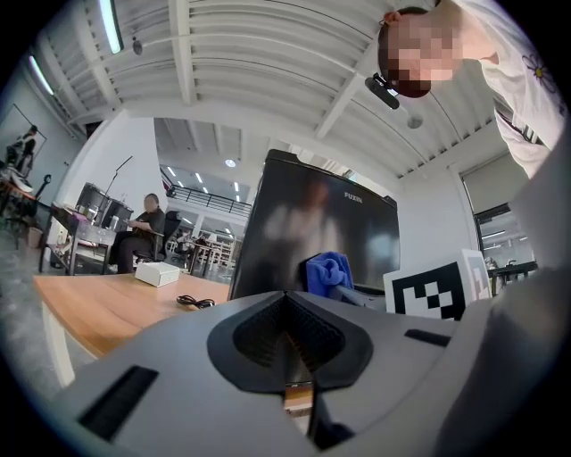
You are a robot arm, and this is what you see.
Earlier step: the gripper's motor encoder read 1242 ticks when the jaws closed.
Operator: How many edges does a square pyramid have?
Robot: A square pyramid has eight edges.
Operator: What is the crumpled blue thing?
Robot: It looks like a blue cloth.
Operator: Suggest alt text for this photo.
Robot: Fisheye view from a gripper at a wooden table with a black screen, a blue cloth and people in a bright workshop.
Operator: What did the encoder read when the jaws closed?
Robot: 1242 ticks
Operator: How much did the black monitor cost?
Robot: The photo doesn't show what the monitor cost, so I can't tell.
Operator: Estimate how far from the lens pixel [394, 236] is. Answer in centimetres.
Robot: 31 cm
Operator: delta depth pixel [261, 116] vs the cloth at [329, 270] (centimetres)?
Robot: 134 cm
Operator: delta depth pixel [199, 186] vs pixel [368, 238] (centimetres)?
Robot: 509 cm
